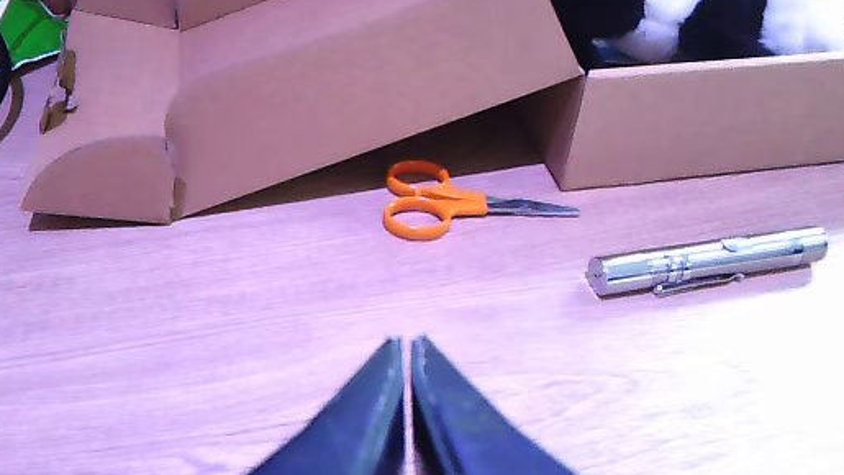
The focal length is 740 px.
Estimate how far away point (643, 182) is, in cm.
38.6
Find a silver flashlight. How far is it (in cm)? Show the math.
Location: (705, 261)
Opposite edges: (588, 281), (826, 246)
Apparent size = √((826 - 588)² + (281 - 246)²) = 241 px
Actual size ≈ 11.0 cm
Distance = focal length × actual size / apparent size = 740 × 11.0 / 241 = 33.8 cm
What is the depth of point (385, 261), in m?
0.34
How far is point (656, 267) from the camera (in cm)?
31.9
